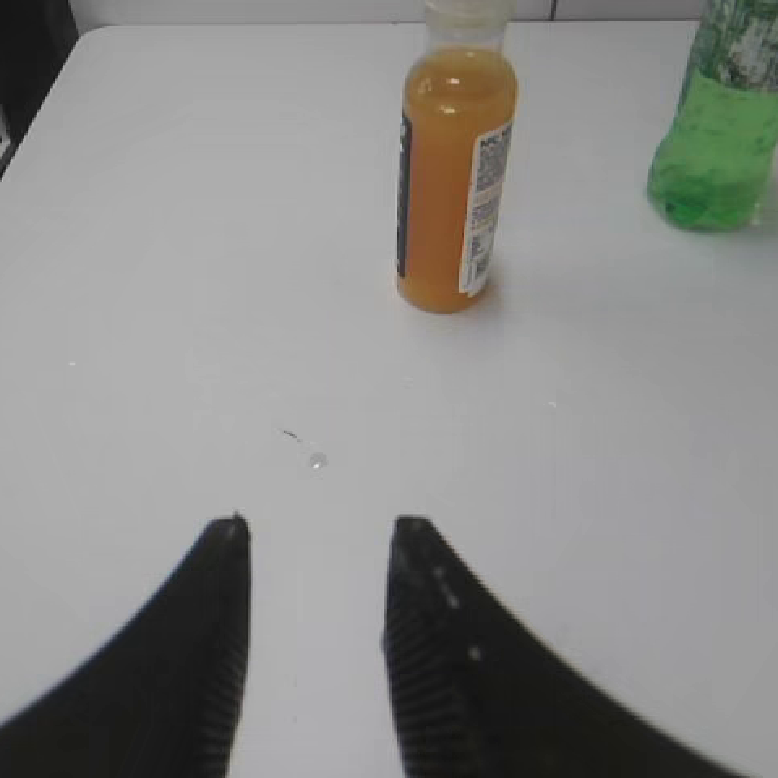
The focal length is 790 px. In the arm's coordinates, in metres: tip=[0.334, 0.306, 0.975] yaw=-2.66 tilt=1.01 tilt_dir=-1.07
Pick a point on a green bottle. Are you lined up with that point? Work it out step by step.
Green bottle: at (752, 60)
Spot straight below the gripper: below the image
Offset right in the image ≈ 0.209 m
Offset up in the image ≈ 0.307 m
Image right, in the arm's axes = (cos(yaw), sin(yaw)) = (cos(-2.66), sin(-2.66)) = (-0.886, -0.463)
Image up, in the arm's axes = (-sin(yaw), cos(yaw)) = (0.463, -0.886)
Move = offset right × image right + offset up × image up = 0.209 × (-0.886, -0.463) + 0.307 × (0.463, -0.886) = (-0.043, -0.369) m
Target = tip + move = (0.334, 0.306) + (-0.043, -0.369) = (0.291, -0.063) m
Length of the move = √((-0.043)² + (-0.369)²) = 0.371 m
Lined up (within 0.02 m)? 0.371 ≥ 0.02, so no
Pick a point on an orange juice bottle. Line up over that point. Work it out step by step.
Orange juice bottle: at (461, 88)
Spot straight below the gripper: below the image
Offset right in the image ≈ 0.061 m
Offset up in the image ≈ 0.255 m
Image right, in the arm's axes = (cos(yaw), sin(yaw)) = (cos(-2.66), sin(-2.66)) = (-0.886, -0.463)
Image up, in the arm's axes = (-sin(yaw), cos(yaw)) = (0.463, -0.886)
Move = offset right × image right + offset up × image up = 0.061 × (-0.886, -0.463) + 0.255 × (0.463, -0.886) = (0.064, -0.254) m
Target = tip + move = (0.334, 0.306) + (0.064, -0.254) = (0.398, 0.052) m
Length of the move = √(0.064² + (-0.254)²) = 0.262 m
Lined up before moving (within 0.02 m)? 0.262 ≥ 0.02, so no
